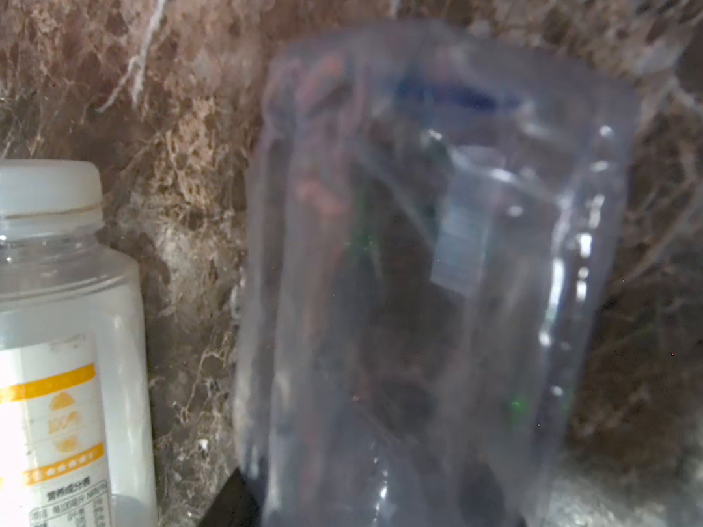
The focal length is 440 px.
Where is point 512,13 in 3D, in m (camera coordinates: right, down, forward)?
(0.033, -0.048, 0.085)

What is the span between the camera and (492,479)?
0.08 metres

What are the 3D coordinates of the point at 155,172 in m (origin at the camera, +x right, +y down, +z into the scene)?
(-0.064, -0.028, 0.142)

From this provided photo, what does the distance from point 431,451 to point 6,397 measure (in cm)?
10.6

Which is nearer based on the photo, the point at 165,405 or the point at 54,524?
the point at 54,524

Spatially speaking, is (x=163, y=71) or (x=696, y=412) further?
(x=163, y=71)

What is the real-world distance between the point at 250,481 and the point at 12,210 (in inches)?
3.53

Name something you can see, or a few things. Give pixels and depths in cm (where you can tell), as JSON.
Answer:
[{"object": "small clear bottle", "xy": [413, 270]}, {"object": "orange-labelled bottle", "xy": [23, 403], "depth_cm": 11.4}]

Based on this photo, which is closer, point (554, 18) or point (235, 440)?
point (554, 18)

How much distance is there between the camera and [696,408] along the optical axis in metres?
0.09

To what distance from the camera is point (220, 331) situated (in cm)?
14.3

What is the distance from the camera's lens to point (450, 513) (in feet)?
0.24

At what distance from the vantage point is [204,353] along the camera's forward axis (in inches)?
5.84

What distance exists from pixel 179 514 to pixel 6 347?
0.10 metres

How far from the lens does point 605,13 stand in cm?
7.8

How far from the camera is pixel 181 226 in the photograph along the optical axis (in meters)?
0.14

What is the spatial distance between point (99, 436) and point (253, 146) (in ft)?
0.29

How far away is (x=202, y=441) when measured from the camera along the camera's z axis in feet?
0.52
